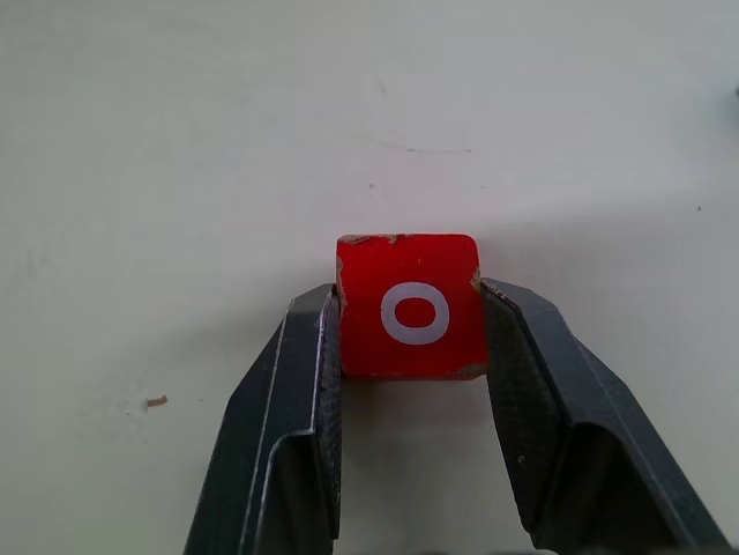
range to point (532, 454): 0.07m
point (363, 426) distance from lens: 0.10m
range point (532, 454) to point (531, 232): 0.07m
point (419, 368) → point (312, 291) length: 0.03m
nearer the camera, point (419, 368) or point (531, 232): Point (419, 368)
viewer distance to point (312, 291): 0.09m
